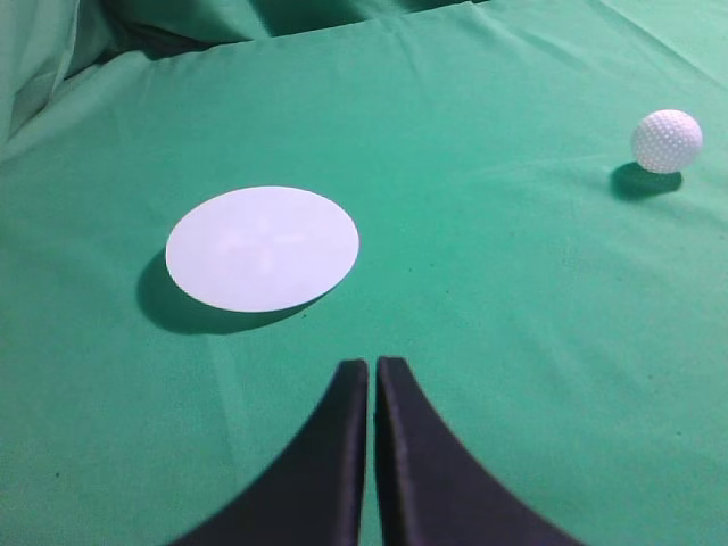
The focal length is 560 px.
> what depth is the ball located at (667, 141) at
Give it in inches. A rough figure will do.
about 14 in
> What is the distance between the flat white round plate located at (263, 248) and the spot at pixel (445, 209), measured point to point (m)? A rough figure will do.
about 0.12 m
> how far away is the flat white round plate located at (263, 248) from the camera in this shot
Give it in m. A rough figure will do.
about 0.35 m
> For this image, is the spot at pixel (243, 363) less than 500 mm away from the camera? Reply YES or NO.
YES
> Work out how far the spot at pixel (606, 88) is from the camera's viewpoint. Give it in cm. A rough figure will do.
about 47 cm
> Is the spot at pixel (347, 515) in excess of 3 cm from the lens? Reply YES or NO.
YES
